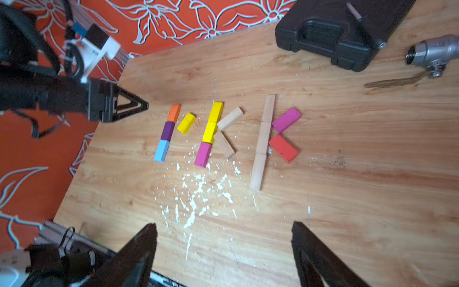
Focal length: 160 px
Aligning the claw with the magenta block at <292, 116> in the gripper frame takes 15.3 cm right and 3.2 cm down.
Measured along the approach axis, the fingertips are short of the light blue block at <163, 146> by 36.8 cm.
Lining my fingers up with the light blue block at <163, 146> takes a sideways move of 19.2 cm left.
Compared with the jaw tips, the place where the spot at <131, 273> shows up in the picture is lower.
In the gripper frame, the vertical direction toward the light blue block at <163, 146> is down.
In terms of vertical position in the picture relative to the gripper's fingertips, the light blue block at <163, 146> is further up.
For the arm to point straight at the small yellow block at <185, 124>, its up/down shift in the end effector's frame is 9.2 cm down.
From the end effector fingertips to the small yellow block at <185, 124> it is 42.3 cm.
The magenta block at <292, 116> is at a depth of 37.3 cm.
